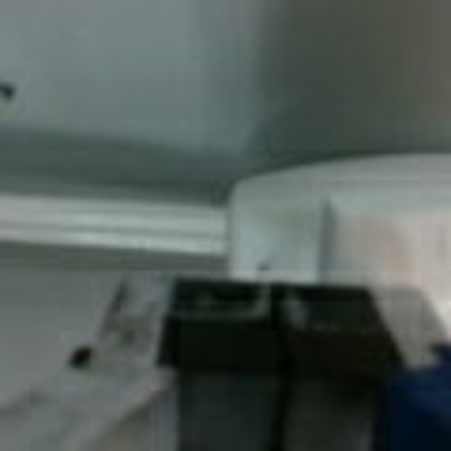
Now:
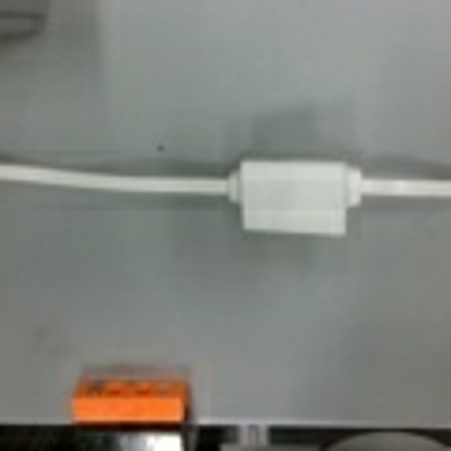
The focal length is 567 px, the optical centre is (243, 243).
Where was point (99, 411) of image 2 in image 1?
out of view
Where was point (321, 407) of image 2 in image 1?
out of view
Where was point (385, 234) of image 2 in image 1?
out of view
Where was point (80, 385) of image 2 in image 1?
out of view
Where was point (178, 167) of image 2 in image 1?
[73, 156]
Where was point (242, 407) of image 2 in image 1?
out of view
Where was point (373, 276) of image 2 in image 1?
out of view
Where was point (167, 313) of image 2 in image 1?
out of view
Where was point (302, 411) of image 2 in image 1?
out of view
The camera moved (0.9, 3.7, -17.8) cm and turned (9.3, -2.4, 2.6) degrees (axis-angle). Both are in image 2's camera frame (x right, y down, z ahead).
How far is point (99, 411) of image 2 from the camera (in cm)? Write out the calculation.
Match in image 1: out of view, so can't triangulate
Depth: about 28.8 cm
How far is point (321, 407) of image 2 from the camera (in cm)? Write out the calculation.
Match in image 1: out of view, so can't triangulate
Depth: about 29.8 cm
